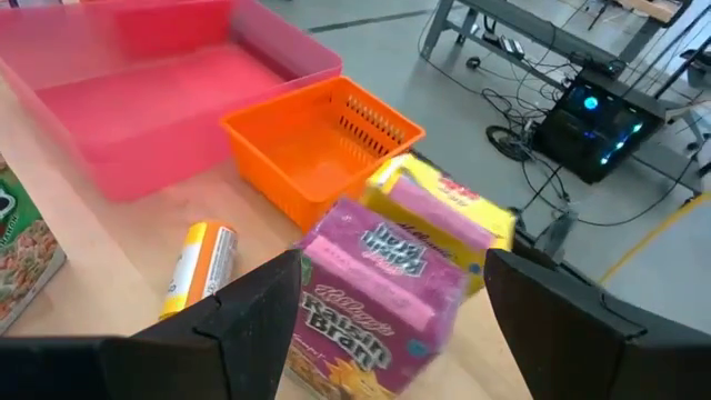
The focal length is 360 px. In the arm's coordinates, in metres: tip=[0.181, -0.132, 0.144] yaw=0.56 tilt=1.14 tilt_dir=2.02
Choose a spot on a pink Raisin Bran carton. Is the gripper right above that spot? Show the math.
Pink Raisin Bran carton: at (372, 282)
Spot straight below the gripper: (334, 372)
Error right in the picture ≈ 0.004 m
Error up in the picture ≈ 0.014 m
Picture right, in the arm's axes = (cos(yaw), sin(yaw)) = (cos(0.56), sin(0.56)) = (0.847, 0.531)
Picture up, in the arm's axes = (-sin(yaw), cos(yaw)) = (-0.531, 0.847)
Move = error right × picture right + error up × picture up = 0.004 × (0.847, 0.531) + 0.014 × (-0.531, 0.847) = (-0.004, 0.014) m
Target = tip + move = (0.181, -0.132) + (-0.004, 0.014) = (0.177, -0.118) m
Length of the move = √((-0.004)² + 0.014²) = 0.015 m
Lined up (within 0.02 m)? 0.015 < 0.02, so yes
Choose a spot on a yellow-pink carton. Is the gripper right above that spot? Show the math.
Yellow-pink carton: at (444, 211)
Spot straight below the gripper: (334, 372)
Error right in the picture ≈ 0.040 m
Error up in the picture ≈ 0.055 m
Picture right, in the arm's axes = (cos(yaw), sin(yaw)) = (cos(0.56), sin(0.56)) = (0.847, 0.531)
Picture up, in the arm's axes = (-sin(yaw), cos(yaw)) = (-0.531, 0.847)
Move = error right × picture right + error up × picture up = 0.040 × (0.847, 0.531) + 0.055 × (-0.531, 0.847) = (0.005, 0.068) m
Target = tip + move = (0.181, -0.132) + (0.005, 0.068) = (0.186, -0.064) m
Length of the move = √(0.005² + 0.068²) = 0.068 m
Lined up (within 0.02 m)? 0.068 ≥ 0.02, so no
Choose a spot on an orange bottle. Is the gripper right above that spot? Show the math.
Orange bottle: at (198, 267)
Spot straight below the gripper: (334, 372)
Error right in the picture ≈ -0.084 m
Error up in the picture ≈ 0.061 m
Picture right, in the arm's axes = (cos(yaw), sin(yaw)) = (cos(0.56), sin(0.56)) = (0.847, 0.531)
Picture up, in the arm's axes = (-sin(yaw), cos(yaw)) = (-0.531, 0.847)
Move = error right × picture right + error up × picture up = -0.084 × (0.847, 0.531) + 0.061 × (-0.531, 0.847) = (-0.104, 0.007) m
Target = tip + move = (0.181, -0.132) + (-0.104, 0.007) = (0.077, -0.125) m
Length of the move = √((-0.104)² + 0.007²) = 0.104 m
Lined up (within 0.02 m)? 0.104 ≥ 0.02, so no
